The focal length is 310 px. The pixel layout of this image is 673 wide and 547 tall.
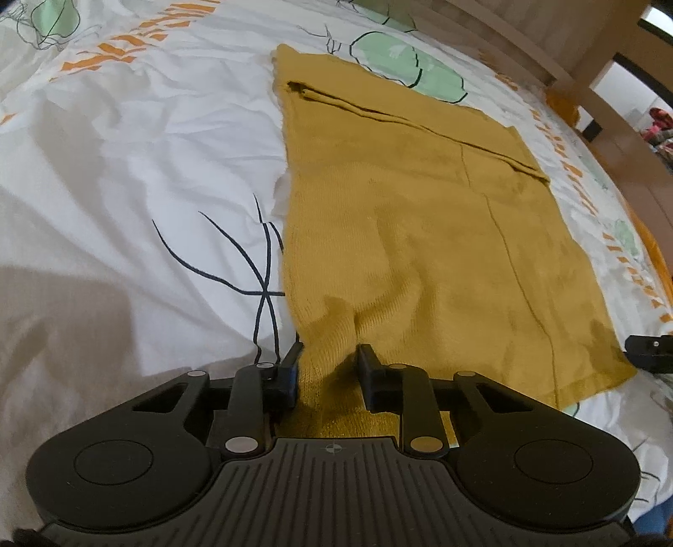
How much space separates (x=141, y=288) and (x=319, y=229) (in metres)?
0.106

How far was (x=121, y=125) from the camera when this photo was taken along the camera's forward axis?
174 millimetres

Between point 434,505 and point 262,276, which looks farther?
point 262,276

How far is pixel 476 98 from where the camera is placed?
19.67 inches

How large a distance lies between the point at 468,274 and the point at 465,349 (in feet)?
0.209

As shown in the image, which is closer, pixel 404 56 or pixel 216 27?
pixel 216 27

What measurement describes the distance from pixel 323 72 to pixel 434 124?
154 millimetres

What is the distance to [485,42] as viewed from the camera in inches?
36.20

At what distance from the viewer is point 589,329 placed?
239 mm

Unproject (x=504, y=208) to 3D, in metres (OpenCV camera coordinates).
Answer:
(0.186, -0.080, 0.296)

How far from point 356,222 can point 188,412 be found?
6.20 inches

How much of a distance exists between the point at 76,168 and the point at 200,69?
0.688 ft

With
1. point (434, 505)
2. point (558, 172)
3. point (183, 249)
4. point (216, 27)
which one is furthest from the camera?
point (558, 172)

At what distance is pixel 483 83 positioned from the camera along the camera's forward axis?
598 mm

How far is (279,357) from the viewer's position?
0.147 m

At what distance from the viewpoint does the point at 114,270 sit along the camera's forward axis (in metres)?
0.118

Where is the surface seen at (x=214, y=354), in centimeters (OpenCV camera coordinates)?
(-5.3, 3.2, 13.1)

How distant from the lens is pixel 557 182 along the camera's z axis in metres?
0.452

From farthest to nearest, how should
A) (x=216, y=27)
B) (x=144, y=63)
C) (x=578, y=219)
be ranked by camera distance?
(x=578, y=219) > (x=216, y=27) > (x=144, y=63)

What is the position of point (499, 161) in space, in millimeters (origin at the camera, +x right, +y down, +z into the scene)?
(227, -163, 360)

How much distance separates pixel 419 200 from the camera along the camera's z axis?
0.242 metres

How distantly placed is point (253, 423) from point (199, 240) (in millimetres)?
123

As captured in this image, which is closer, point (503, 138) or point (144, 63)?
point (144, 63)
